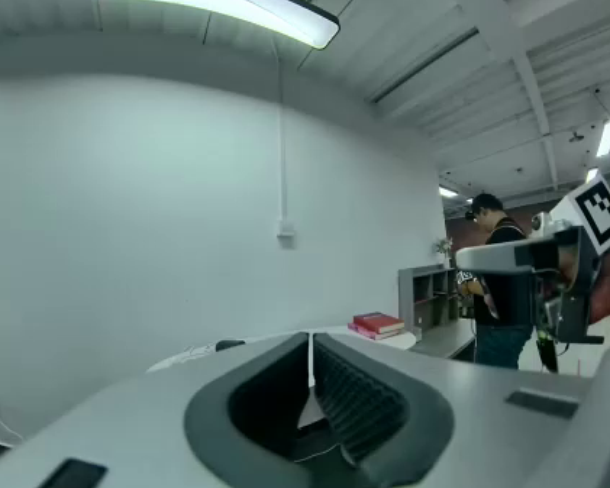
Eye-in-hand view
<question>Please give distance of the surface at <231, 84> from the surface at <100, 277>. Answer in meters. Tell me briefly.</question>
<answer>Best guess: 1.29 metres.</answer>
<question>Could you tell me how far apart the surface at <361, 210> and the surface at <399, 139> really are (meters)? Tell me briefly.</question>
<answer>1.00 metres or so.</answer>
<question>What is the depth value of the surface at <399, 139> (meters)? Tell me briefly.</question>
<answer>The depth is 1.92 metres.</answer>
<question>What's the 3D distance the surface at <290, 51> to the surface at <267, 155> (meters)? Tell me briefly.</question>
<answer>About 0.86 metres.</answer>
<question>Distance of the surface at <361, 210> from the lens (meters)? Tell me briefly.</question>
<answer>Depth: 1.56 metres.</answer>
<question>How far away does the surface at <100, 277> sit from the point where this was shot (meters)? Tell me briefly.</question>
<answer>Somewhere near 0.77 metres.</answer>
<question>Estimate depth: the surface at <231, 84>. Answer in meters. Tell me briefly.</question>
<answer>That's 1.12 metres.</answer>
